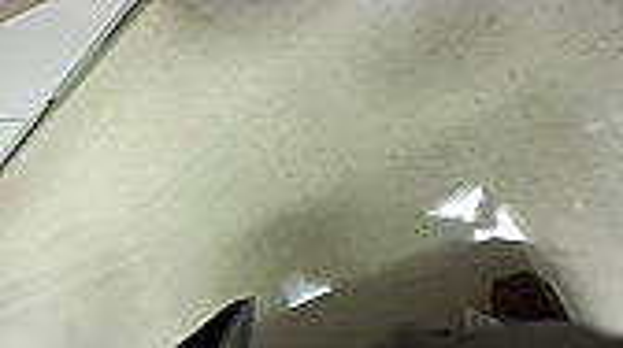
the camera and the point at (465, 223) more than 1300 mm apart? No
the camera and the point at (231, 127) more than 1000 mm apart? No
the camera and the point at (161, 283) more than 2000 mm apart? No
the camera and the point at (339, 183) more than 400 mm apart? Yes
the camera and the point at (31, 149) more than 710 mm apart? Yes
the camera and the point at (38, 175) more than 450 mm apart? Yes
